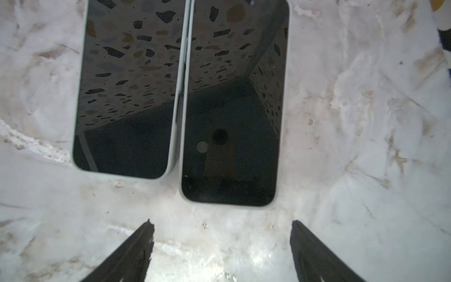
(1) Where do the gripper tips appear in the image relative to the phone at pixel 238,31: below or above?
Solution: Below.
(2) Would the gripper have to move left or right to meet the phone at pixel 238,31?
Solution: Right.
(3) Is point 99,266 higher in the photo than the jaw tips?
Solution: No.
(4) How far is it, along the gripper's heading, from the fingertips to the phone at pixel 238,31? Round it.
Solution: About 0.07 metres.
